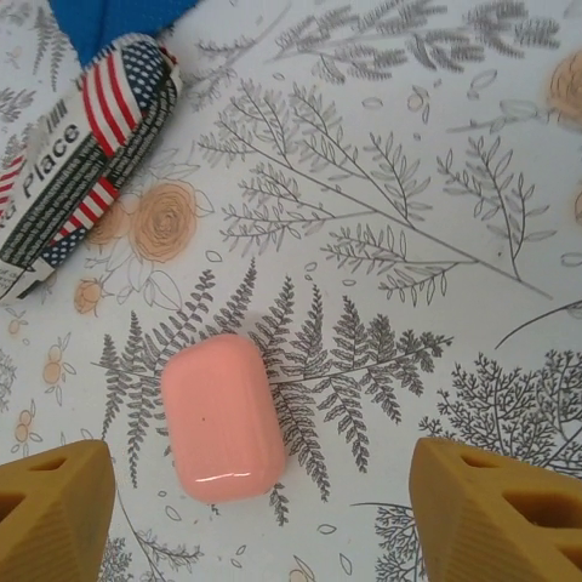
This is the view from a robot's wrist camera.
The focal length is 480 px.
[request] What's the physical length of the pink case at (222,417)? [cm] Number only.
[reply] 6
